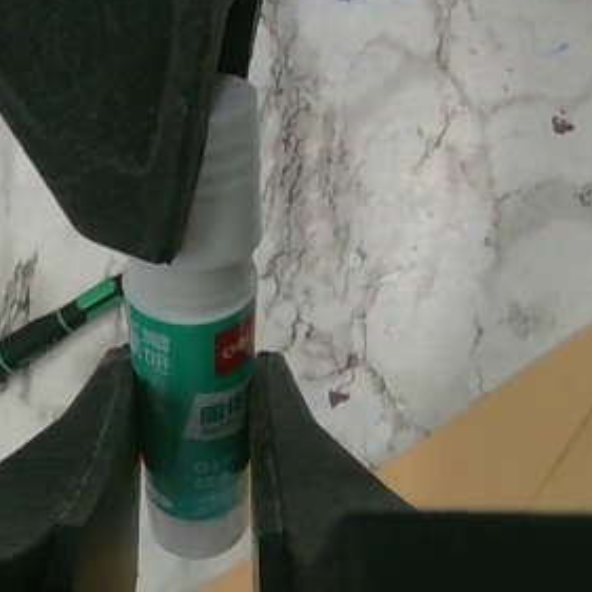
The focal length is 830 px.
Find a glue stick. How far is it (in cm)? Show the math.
Pixel: (192, 304)
Edge pixels: (129, 313), (254, 319)
Apparent size = sqrt((254 - 129)^2 + (319 - 313)^2) = 125 px
True size ≈ 1.8 cm
Distance = focal length * true size / apparent size = 830 * 1.8 / 125 = 12.0 cm
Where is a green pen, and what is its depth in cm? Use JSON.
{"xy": [24, 346], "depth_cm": 39.1}
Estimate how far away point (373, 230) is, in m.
0.370
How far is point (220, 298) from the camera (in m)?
0.114
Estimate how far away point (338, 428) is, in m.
0.352
